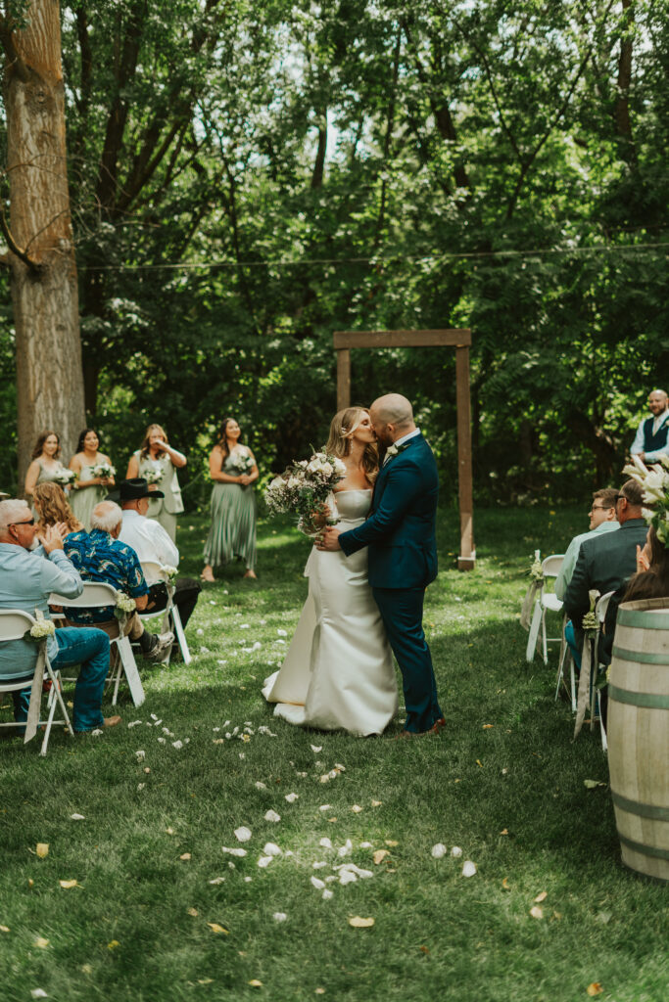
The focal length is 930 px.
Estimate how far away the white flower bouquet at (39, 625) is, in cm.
519.1
